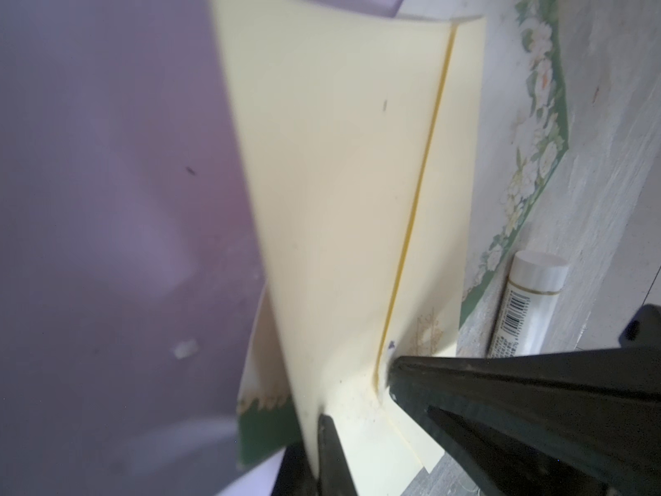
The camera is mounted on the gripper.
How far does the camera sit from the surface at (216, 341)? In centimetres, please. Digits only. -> 6.3
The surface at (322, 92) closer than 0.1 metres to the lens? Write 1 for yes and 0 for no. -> 1
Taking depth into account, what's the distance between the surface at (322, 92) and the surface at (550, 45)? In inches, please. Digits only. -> 4.9
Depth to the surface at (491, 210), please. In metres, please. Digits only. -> 0.143
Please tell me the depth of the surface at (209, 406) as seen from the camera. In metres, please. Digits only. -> 0.065
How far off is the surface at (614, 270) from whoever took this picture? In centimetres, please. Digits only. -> 48.7
